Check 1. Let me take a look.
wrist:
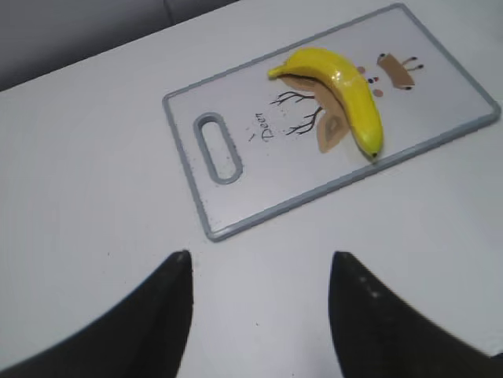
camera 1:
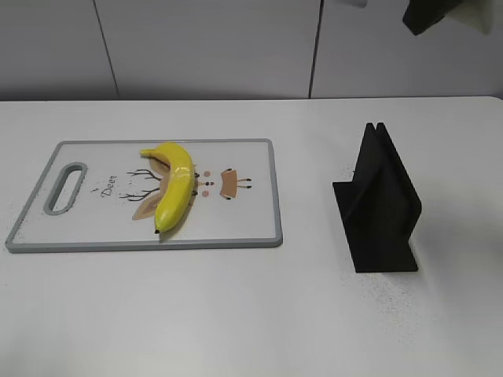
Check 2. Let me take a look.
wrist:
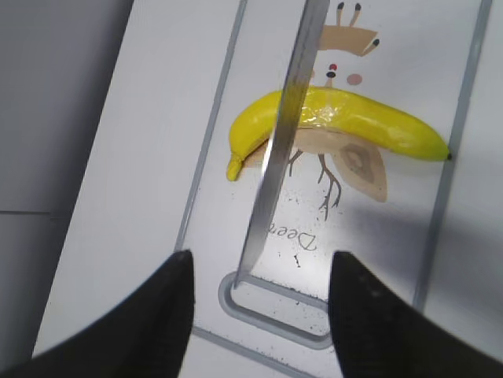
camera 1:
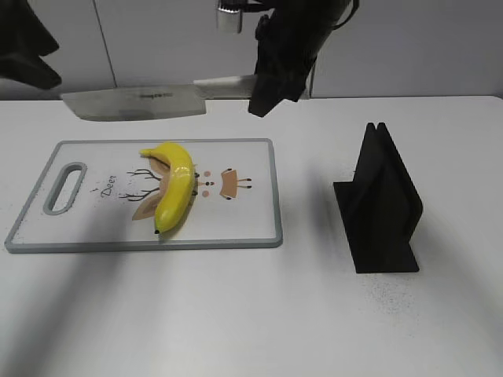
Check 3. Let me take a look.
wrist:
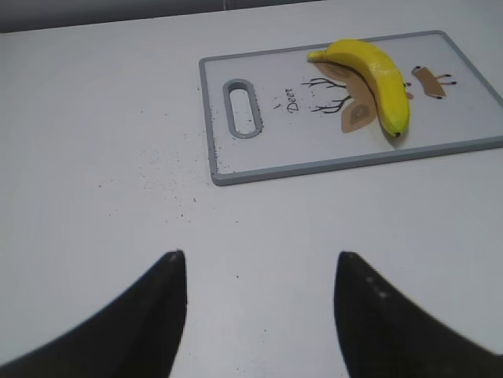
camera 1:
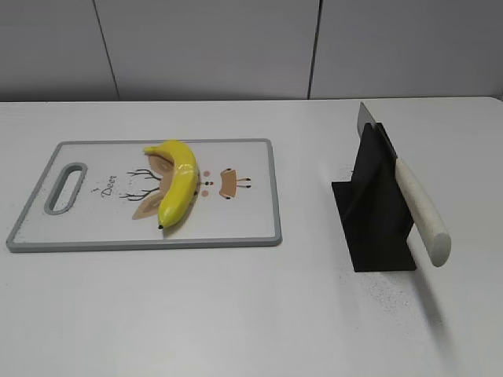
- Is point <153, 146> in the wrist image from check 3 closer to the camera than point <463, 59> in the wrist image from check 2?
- no
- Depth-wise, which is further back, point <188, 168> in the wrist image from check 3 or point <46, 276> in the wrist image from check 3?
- point <188, 168> in the wrist image from check 3
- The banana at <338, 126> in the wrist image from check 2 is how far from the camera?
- about 30.8 cm
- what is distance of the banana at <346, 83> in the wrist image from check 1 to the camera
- about 45.3 cm
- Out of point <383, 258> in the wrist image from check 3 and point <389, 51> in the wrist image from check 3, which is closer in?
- point <383, 258> in the wrist image from check 3
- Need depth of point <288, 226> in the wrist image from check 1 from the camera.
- about 42.5 cm
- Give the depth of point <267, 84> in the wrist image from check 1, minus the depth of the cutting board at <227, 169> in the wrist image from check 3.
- 8.5 cm
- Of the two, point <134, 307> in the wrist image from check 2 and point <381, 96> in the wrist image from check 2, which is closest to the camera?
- point <134, 307> in the wrist image from check 2
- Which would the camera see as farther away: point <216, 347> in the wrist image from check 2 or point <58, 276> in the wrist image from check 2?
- point <58, 276> in the wrist image from check 2
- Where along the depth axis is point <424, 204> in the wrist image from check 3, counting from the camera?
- about 39.0 cm
